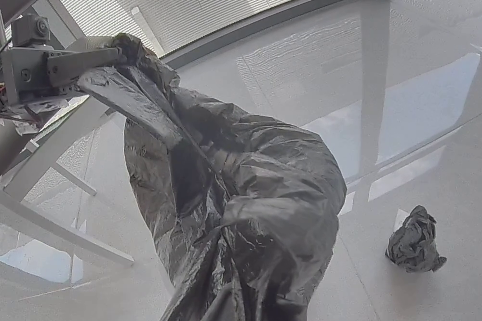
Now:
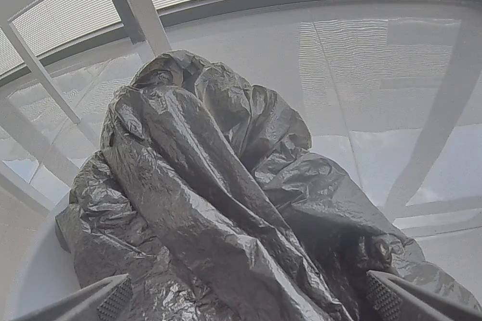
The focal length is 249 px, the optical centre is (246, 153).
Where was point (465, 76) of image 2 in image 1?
[362, 66]
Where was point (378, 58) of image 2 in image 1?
[298, 74]
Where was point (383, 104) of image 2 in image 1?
[307, 109]
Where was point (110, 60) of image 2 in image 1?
[96, 131]
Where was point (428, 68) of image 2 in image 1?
[334, 70]
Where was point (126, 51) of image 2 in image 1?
[107, 120]
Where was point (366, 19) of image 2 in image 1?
[283, 42]
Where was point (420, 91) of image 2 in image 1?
[330, 90]
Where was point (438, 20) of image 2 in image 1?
[338, 23]
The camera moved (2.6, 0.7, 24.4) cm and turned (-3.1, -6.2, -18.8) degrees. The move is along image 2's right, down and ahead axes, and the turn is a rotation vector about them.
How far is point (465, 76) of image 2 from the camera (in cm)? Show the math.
In image 1: (362, 66)
Lens distortion: too large to triangulate
Depth ≈ 45.8 cm
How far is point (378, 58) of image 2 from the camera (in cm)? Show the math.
In image 1: (298, 74)
Lens distortion: too large to triangulate
Depth ≈ 55.7 cm
